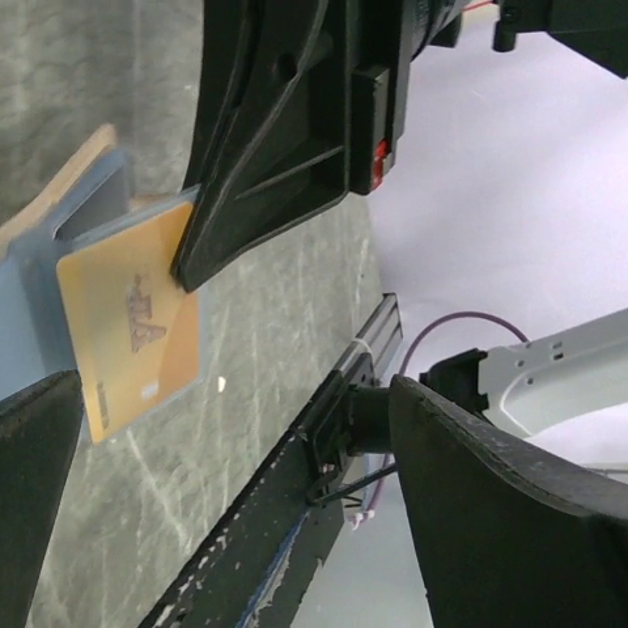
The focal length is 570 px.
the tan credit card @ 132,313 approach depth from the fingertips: 0.043m
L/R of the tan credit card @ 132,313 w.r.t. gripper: Left
